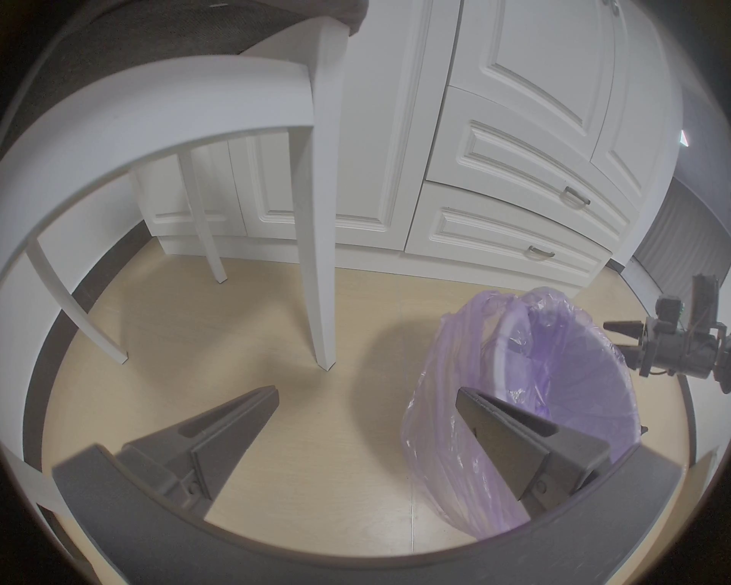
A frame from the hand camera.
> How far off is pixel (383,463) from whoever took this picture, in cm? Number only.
24.2
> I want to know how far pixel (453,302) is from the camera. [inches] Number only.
19.5
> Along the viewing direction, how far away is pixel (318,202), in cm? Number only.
13.0
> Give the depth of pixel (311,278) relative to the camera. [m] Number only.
0.183
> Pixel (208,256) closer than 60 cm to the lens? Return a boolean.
true
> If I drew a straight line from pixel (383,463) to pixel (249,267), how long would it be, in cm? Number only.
54.7
